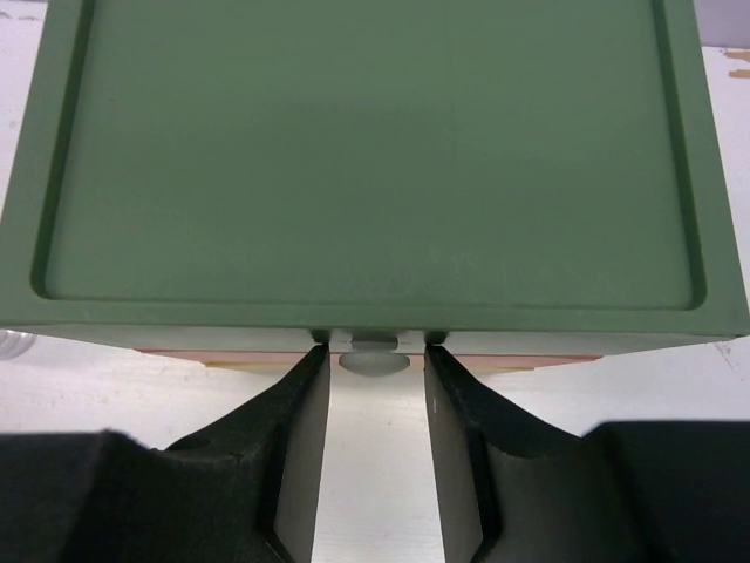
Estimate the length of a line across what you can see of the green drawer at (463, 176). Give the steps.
Actual size ≈ 17.8 cm
Endpoints: (13, 176), (722, 176)
Size in the image = 722 − 13 = 709 px
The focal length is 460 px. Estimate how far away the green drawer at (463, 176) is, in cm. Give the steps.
Depth = focal length × actual size / size in the image = 460 × 17.8 / 709 = 11.5 cm
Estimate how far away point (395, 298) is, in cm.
11.1
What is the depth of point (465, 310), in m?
0.11
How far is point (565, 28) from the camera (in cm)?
13.0
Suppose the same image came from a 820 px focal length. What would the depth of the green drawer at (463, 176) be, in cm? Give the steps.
Depth = focal length × actual size / size in the image = 820 × 17.8 / 709 = 20.6 cm
